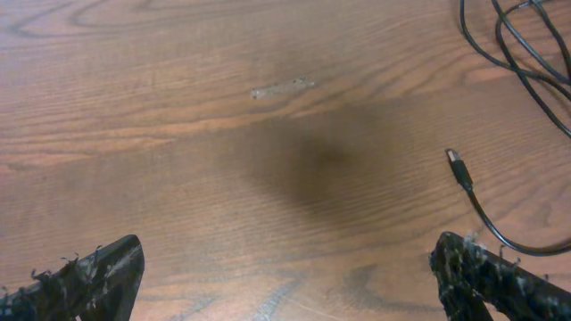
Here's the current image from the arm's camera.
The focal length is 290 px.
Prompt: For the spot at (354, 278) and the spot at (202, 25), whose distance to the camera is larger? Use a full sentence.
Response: From the camera's viewpoint, the farther of the spot at (354, 278) and the spot at (202, 25) is the spot at (202, 25).

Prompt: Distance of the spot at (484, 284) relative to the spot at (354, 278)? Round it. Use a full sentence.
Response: The spot at (484, 284) lies at a distance from the spot at (354, 278) of about 0.23m.

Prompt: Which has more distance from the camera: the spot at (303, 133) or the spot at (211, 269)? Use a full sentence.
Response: For the spot at (211, 269) versus the spot at (303, 133), the deeper object is the spot at (303, 133).

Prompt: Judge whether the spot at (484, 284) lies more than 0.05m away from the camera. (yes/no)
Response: Yes.

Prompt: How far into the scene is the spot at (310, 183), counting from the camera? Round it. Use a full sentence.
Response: Judging by eye, the spot at (310, 183) is 0.32m from the camera.

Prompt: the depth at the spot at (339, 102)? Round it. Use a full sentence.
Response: The camera is separated from the spot at (339, 102) by 0.36m.

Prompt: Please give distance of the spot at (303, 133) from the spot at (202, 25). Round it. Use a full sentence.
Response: The distance from the spot at (303, 133) to the spot at (202, 25) is 0.23m.

